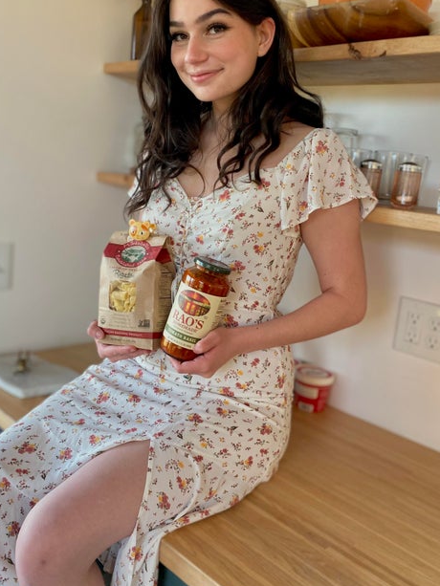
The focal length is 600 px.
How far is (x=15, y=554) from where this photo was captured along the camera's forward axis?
2.77 ft

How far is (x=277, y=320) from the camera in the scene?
1019 millimetres

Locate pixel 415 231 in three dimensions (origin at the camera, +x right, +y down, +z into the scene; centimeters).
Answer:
(41, -13, 127)

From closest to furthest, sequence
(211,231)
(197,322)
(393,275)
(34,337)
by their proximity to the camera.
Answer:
(197,322)
(211,231)
(393,275)
(34,337)

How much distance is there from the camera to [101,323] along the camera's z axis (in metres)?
1.00

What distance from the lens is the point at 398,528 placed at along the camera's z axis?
0.97 m

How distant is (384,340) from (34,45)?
1.09 meters

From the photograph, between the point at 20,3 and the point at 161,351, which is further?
the point at 20,3

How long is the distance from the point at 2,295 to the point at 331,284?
0.91 meters

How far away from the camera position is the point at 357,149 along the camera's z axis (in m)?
1.22

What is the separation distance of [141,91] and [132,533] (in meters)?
0.83

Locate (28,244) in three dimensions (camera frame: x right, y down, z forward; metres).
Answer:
(-0.50, -0.13, 1.56)

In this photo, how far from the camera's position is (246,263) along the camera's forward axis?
3.44 feet

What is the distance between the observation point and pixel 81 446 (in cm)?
94

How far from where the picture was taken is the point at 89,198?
1670 millimetres

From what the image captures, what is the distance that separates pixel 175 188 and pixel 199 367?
390 mm

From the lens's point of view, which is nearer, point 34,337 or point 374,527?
point 374,527

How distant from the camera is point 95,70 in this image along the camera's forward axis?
5.24 feet

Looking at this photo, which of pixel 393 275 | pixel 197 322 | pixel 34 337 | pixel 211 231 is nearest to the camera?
pixel 197 322

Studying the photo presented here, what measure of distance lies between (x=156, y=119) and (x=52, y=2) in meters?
0.54

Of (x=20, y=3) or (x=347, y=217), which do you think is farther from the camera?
(x=20, y=3)

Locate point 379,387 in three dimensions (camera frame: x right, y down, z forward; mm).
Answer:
(354, 210, 1352)

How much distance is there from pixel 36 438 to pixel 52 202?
2.58 feet
